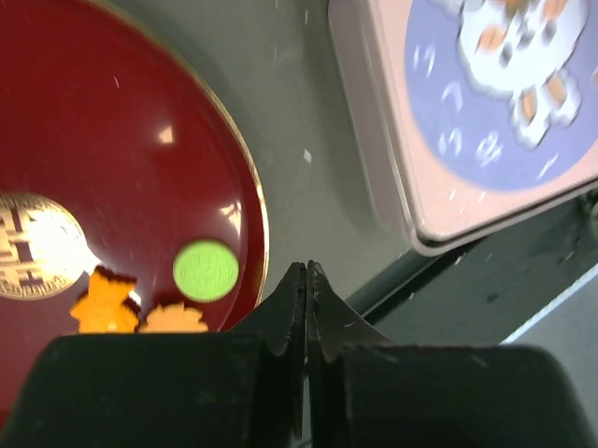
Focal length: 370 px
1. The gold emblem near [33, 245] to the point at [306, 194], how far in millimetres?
180 millimeters
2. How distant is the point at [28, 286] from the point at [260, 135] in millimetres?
179 millimeters
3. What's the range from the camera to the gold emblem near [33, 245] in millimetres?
226 millimeters
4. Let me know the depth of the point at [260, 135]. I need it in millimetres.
249 millimeters
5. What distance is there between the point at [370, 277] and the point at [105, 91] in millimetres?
232 millimeters
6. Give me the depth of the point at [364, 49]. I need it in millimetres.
210 millimeters
